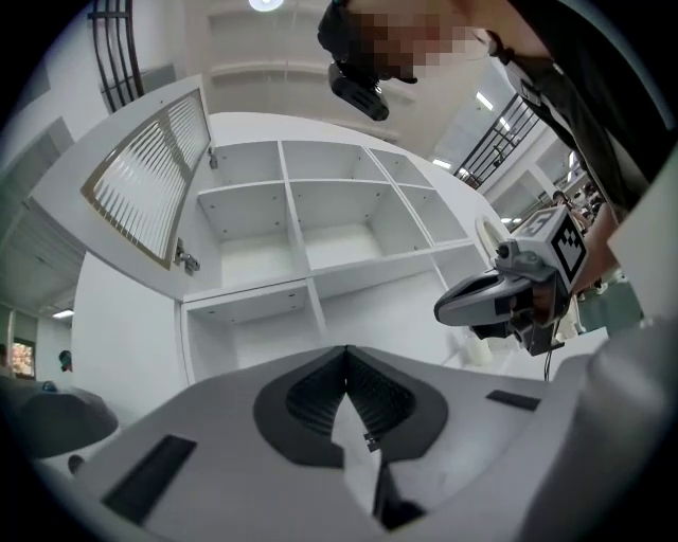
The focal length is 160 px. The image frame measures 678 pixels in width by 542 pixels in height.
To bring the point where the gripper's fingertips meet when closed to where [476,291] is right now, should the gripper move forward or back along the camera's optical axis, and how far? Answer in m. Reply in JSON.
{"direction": "forward", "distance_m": 0.032}

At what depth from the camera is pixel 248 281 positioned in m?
0.52

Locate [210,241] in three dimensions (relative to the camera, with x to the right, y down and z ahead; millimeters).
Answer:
(-430, -93, 434)

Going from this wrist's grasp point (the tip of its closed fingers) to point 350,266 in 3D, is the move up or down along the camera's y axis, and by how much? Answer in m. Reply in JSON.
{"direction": "up", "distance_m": 0.063}

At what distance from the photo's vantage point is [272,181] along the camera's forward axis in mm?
426

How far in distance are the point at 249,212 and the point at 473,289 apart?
2.034 ft

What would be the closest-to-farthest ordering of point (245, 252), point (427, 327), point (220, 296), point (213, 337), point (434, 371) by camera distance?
1. point (434, 371)
2. point (220, 296)
3. point (213, 337)
4. point (245, 252)
5. point (427, 327)

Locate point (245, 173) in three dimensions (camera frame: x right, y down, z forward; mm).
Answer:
(-448, -454, 611)

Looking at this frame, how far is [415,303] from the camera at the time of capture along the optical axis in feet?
2.21

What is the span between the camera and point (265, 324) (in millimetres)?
491

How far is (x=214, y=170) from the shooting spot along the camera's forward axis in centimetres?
46.9

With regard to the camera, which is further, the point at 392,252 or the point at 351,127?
the point at 351,127

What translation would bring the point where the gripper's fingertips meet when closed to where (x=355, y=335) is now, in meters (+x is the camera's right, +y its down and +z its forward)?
(0.042, 0.181, 0.442)

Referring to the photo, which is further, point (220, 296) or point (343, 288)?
point (343, 288)

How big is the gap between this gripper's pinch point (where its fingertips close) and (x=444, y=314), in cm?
11.8

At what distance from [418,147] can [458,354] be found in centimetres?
554.4

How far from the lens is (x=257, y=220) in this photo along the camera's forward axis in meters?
0.54

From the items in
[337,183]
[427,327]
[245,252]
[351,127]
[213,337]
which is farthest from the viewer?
[351,127]

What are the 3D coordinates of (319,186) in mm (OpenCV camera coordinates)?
(-74, -278, 494)

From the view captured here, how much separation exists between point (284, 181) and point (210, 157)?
336 millimetres

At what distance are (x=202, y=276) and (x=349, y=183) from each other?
0.54 metres

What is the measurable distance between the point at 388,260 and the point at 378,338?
32.2 cm

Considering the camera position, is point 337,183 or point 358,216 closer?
point 337,183

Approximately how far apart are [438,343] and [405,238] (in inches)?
19.28

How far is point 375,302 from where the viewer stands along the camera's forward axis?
0.62m

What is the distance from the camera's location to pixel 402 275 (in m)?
0.66

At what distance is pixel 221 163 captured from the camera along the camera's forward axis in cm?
51.5
